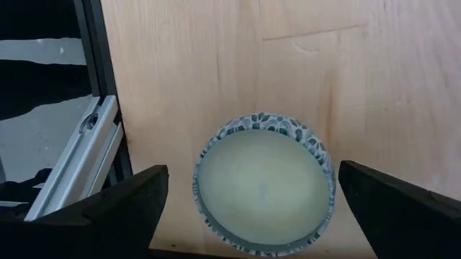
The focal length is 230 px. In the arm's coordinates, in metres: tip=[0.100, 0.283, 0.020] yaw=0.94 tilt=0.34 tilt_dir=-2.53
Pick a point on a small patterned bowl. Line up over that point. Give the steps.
Small patterned bowl: at (264, 183)
Spot straight below the gripper: (253, 169)
Offset right in the image ≈ 0.006 m
Offset up in the image ≈ -0.003 m
Image right, in the arm's axes = (cos(yaw), sin(yaw)) = (cos(0.94), sin(0.94)) = (0.590, 0.808)
Image up, in the arm's axes = (-sin(yaw), cos(yaw)) = (-0.808, 0.590)
Move = offset right × image right + offset up × image up = 0.006 × (0.590, 0.808) + (-0.003) × (-0.808, 0.590) = (0.006, 0.003) m
Goal = tip + move = (0.100, 0.283) + (0.006, 0.003) = (0.106, 0.286) m
Length of the move = √(0.006² + 0.003²) = 0.007 m
Already lined up (within 0.02 m)? 0.007 < 0.02, so yes
